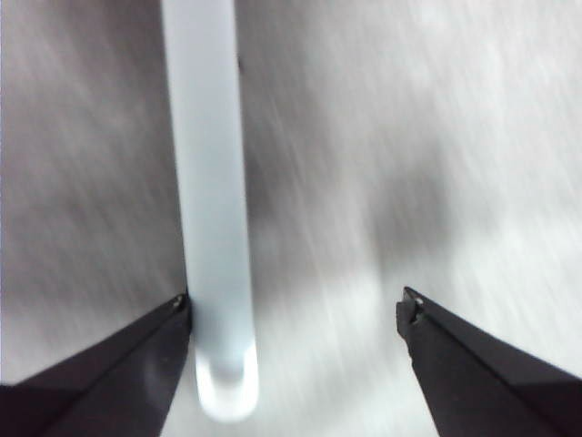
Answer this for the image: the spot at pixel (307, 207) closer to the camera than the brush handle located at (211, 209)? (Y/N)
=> N
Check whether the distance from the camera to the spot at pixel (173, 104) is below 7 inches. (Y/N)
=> Y
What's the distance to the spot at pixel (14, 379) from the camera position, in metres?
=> 0.124 metres
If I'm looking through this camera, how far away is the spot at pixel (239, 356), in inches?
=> 5.0 inches
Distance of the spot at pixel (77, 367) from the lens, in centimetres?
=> 8.4 centimetres
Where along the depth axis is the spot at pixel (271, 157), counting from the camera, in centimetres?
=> 13.7 centimetres
